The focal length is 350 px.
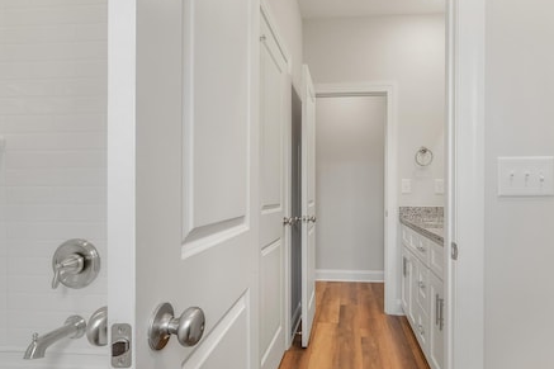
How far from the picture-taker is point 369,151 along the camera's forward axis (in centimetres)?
414

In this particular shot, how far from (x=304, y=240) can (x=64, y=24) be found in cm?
168

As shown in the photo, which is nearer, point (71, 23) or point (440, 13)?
point (71, 23)

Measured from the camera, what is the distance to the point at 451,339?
3.45 feet

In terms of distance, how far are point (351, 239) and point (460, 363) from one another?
311 cm

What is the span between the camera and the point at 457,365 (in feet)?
3.34

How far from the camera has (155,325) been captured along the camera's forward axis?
47cm

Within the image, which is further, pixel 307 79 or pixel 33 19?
pixel 307 79

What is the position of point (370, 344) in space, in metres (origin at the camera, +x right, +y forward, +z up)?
(0.67, 2.36, -1.13)

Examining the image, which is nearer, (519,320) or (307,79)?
(519,320)

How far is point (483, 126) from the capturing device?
1016mm

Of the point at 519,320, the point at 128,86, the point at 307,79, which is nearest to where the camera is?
the point at 128,86

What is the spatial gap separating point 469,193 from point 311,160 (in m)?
1.59

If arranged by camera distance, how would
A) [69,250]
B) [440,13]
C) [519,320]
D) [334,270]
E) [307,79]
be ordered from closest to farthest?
[519,320], [69,250], [307,79], [440,13], [334,270]

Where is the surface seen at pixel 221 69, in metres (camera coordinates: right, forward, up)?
(-0.11, 0.72, 0.23)

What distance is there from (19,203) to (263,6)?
4.03 ft

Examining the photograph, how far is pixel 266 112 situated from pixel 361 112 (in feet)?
8.79

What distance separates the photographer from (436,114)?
9.85 feet

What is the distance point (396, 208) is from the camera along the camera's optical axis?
9.92 ft

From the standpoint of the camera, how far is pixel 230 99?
2.52 ft

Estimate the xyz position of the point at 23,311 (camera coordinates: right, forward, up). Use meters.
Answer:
(-0.82, 1.25, -0.42)

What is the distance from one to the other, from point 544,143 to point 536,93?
16 cm

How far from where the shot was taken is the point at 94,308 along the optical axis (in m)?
1.21
